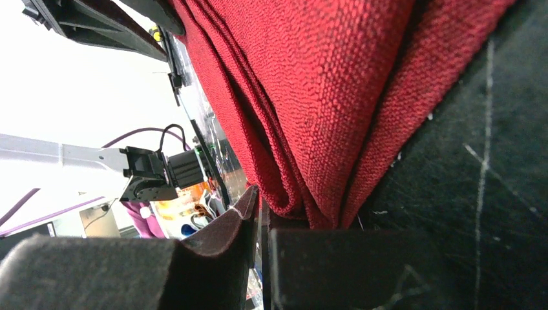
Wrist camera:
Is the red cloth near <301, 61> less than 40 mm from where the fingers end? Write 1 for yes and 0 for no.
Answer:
0
